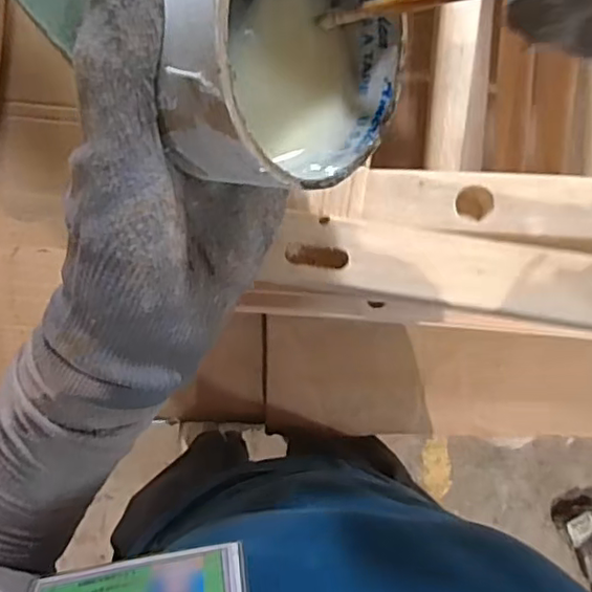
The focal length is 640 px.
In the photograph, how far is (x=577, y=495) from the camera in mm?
1491

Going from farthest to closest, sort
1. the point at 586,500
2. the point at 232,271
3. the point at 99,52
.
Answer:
1. the point at 586,500
2. the point at 232,271
3. the point at 99,52

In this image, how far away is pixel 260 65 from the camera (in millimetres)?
228

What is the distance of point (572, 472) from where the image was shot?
1.495 meters

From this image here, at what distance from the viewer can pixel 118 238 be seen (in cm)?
18.9

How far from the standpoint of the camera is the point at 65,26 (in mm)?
179

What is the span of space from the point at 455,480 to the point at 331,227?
1294 millimetres

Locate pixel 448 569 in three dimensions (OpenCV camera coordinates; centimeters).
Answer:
(6.6, 11.9, 27.6)

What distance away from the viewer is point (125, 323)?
0.204 meters

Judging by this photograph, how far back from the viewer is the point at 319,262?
290 mm

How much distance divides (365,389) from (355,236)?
0.414 meters

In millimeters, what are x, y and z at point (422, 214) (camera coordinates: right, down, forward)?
(61, -39, 323)

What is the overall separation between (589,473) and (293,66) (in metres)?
1.511

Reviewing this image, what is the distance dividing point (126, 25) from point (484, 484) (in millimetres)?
1469

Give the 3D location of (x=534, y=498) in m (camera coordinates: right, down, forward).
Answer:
(0.540, 0.463, 1.481)

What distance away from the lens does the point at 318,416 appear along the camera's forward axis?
67.6 cm

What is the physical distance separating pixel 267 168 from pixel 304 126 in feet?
0.170

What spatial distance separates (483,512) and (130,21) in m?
1.484

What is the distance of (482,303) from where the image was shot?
29.3 centimetres

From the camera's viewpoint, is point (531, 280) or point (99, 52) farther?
point (531, 280)

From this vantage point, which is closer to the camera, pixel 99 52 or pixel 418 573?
pixel 99 52

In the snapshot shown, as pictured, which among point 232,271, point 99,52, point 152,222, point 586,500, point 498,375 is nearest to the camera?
point 99,52
